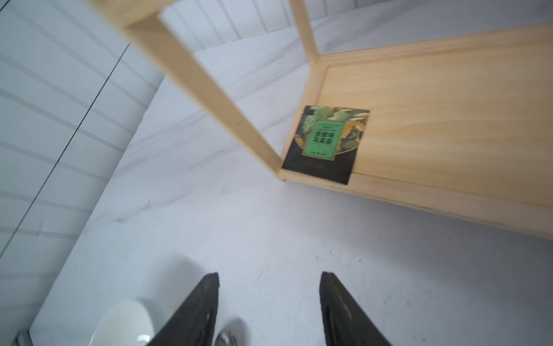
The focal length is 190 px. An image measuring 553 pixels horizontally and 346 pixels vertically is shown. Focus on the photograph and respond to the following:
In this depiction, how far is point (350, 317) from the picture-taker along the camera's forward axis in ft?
0.213

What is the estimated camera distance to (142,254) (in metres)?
0.334

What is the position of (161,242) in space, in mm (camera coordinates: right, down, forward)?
(-179, 108, 324)

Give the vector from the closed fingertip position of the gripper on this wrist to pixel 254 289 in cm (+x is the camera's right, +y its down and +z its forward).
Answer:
(-1.7, 7.6, 13.1)

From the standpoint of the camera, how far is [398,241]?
0.182 m

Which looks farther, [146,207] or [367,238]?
[146,207]

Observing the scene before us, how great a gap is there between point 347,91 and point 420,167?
120 mm

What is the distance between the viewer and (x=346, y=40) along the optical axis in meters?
0.306

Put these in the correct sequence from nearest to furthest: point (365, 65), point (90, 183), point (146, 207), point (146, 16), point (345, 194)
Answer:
1. point (146, 16)
2. point (345, 194)
3. point (365, 65)
4. point (146, 207)
5. point (90, 183)

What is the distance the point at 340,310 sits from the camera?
7.2cm

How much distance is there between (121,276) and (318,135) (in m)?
0.395

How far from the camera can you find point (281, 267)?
0.222 m

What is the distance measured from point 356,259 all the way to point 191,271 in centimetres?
22.0

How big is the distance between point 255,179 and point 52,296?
521 millimetres

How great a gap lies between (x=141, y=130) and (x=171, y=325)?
1.859ft

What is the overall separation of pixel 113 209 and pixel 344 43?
1.807 feet

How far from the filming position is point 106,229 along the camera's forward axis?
412mm

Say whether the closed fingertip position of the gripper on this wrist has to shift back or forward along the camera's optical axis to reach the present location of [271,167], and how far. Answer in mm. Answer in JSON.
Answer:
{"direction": "forward", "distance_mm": 128}

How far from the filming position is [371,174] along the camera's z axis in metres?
0.195

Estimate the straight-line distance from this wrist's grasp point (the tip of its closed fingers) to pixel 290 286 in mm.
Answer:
134

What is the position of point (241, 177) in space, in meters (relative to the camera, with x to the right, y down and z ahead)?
(-0.042, 0.007, 0.298)

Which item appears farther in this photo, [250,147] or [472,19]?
[472,19]

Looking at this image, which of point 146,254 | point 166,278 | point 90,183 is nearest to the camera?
point 166,278

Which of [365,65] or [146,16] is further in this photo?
[365,65]

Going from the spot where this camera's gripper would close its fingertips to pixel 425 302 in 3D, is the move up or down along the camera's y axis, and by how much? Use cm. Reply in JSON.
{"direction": "down", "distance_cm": 4.9}

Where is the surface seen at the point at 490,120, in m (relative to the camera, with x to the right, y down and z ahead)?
(0.193, -0.043, 0.167)

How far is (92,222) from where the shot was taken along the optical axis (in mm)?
450
